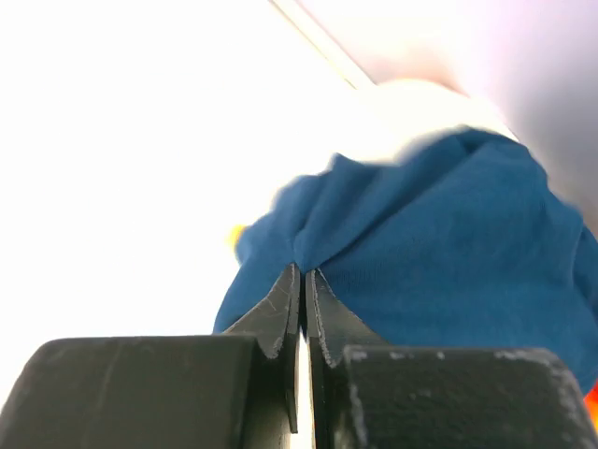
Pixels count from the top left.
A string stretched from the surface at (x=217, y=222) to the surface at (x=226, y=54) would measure 20.3 centimetres.
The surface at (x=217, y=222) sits 43.0 centimetres from the camera.
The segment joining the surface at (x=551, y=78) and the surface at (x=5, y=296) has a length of 59.2 centimetres.
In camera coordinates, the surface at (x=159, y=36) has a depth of 44.7 centimetres.
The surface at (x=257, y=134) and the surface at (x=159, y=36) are 17.5 centimetres apart.
